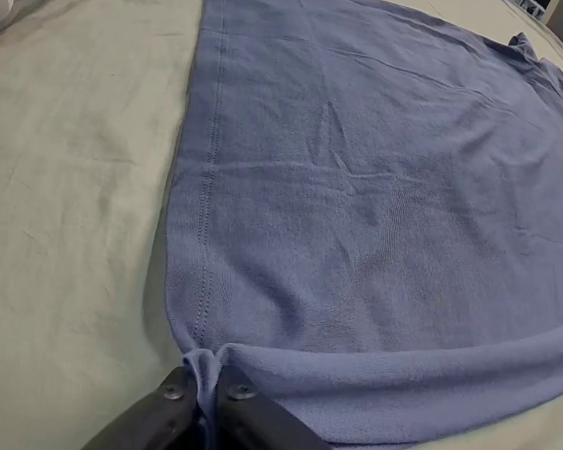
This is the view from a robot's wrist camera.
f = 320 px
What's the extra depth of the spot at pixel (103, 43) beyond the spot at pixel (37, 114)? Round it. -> The gap is 5 centimetres.
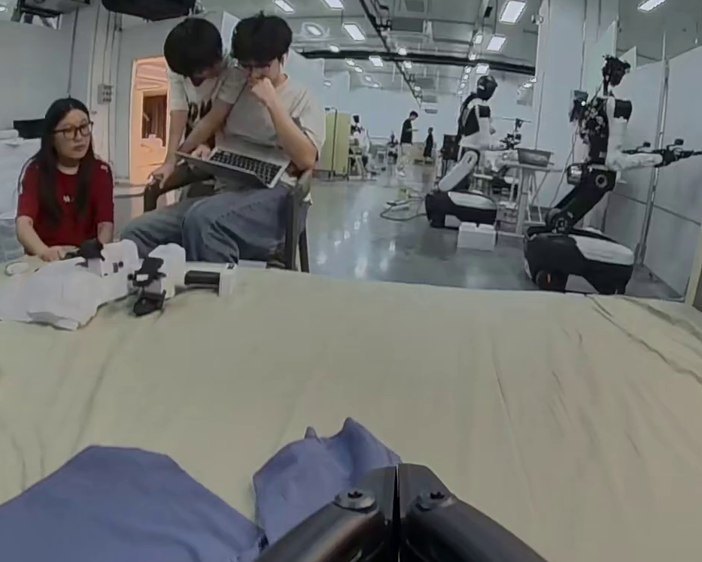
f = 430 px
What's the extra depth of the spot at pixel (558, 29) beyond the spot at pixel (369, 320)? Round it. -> The gap is 393 centimetres.
